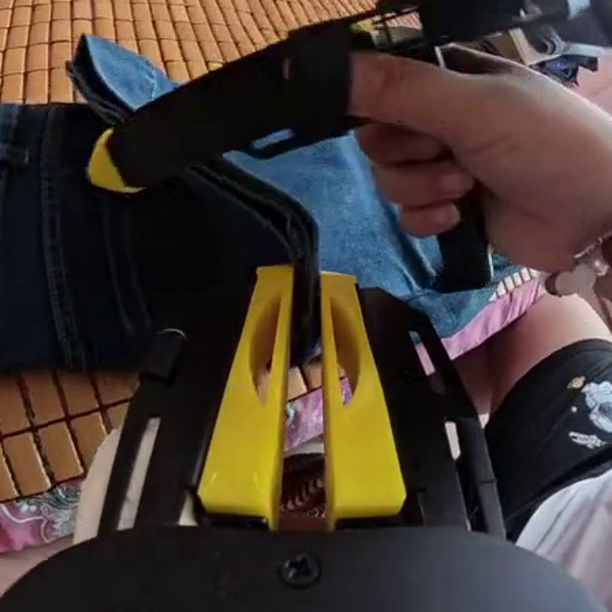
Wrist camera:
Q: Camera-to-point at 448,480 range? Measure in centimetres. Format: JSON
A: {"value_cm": 6.6}
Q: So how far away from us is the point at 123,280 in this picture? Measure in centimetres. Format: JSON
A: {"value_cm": 22.1}
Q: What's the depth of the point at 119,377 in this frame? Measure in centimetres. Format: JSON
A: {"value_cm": 22.8}
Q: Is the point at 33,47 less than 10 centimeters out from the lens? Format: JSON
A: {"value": false}
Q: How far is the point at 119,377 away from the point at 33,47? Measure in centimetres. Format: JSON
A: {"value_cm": 32.8}
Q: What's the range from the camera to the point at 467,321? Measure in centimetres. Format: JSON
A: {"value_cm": 33.3}
